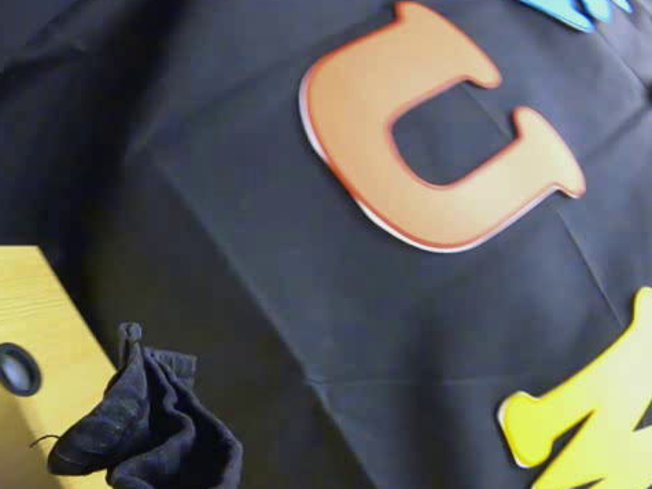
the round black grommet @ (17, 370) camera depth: 11 inches
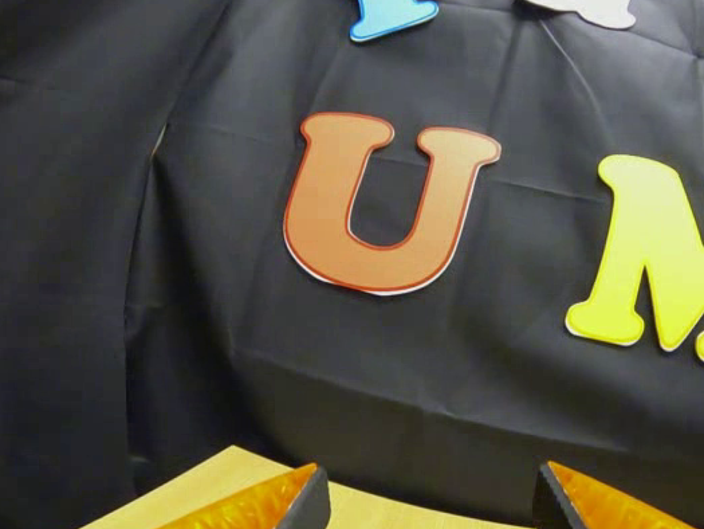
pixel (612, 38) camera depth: 21 inches
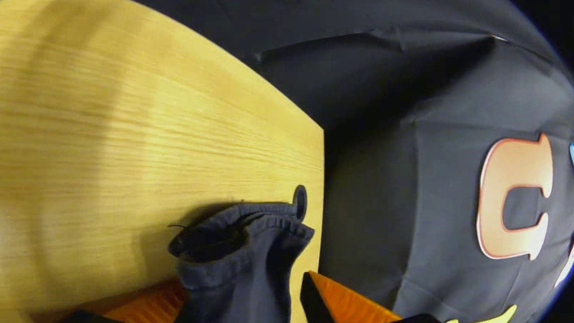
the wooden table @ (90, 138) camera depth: 3 inches
